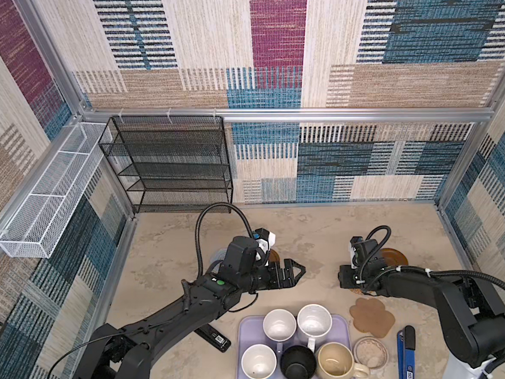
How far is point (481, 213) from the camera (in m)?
1.04
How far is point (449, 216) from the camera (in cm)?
123.1
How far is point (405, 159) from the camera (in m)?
1.12
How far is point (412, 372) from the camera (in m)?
0.81
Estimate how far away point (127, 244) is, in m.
1.15
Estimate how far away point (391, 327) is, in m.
0.93
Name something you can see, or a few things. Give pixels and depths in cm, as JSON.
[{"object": "white mug purple outside", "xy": [279, 325], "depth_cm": 90.0}, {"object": "white ceramic mug", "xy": [315, 322], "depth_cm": 91.1}, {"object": "white mug blue handle", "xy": [258, 362], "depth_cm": 84.9}, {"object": "brown flower-shaped coaster", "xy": [370, 316], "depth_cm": 93.4}, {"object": "black wire shelf rack", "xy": [165, 163], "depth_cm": 111.3}, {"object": "purple serving tray", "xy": [251, 330], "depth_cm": 91.3}]
